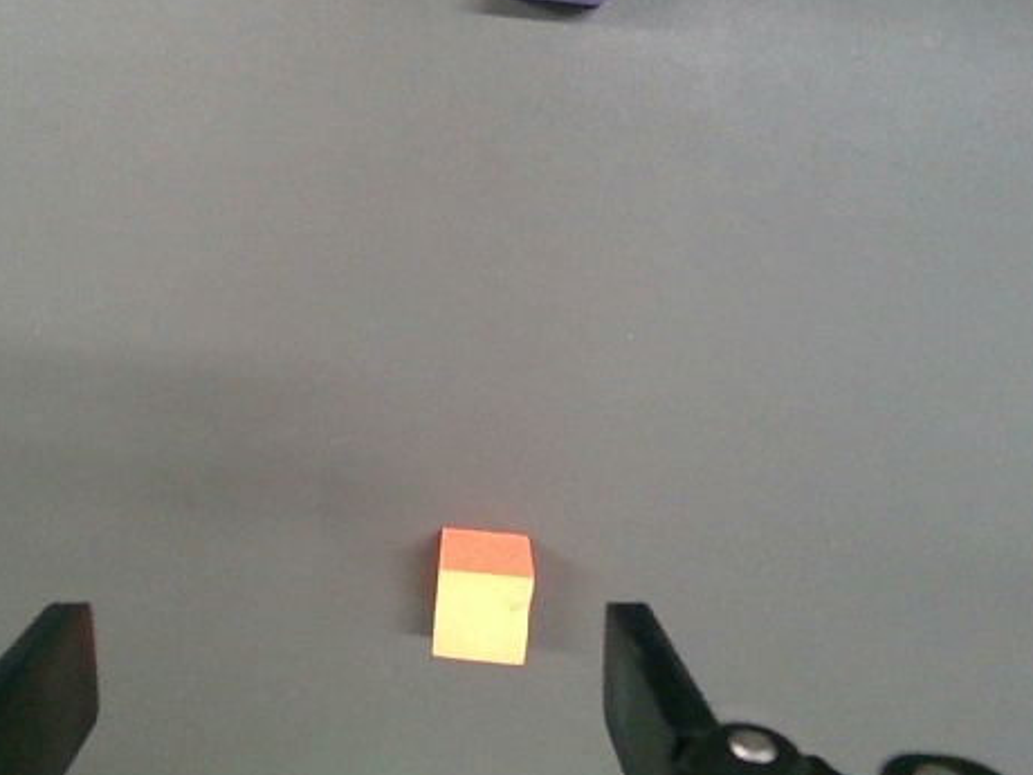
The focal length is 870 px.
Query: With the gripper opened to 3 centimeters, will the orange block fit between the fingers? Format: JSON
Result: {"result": false}
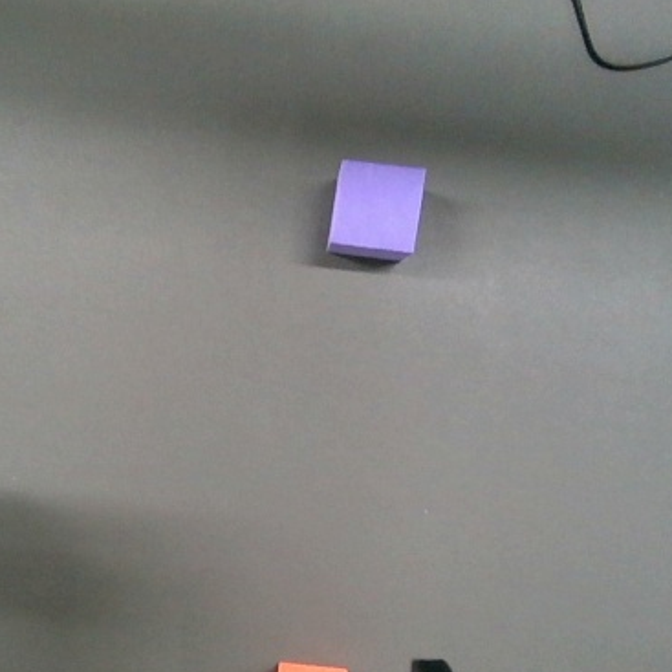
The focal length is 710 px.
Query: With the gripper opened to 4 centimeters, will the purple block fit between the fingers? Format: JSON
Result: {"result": false}
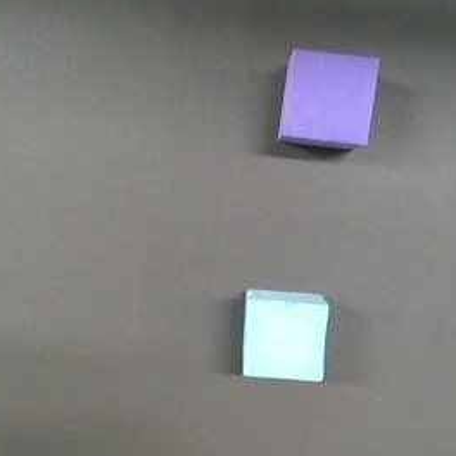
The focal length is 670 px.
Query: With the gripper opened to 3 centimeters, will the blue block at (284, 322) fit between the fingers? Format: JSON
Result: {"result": false}
